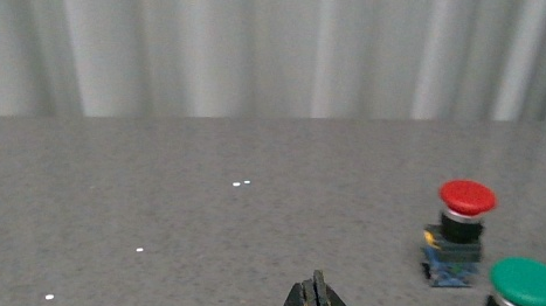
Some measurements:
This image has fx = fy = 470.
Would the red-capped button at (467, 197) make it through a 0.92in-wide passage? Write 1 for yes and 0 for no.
0

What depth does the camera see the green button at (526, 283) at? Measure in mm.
247mm.

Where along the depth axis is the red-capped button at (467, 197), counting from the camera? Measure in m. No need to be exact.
0.32m.

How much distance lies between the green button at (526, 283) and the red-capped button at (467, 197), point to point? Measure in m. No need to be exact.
0.09m.

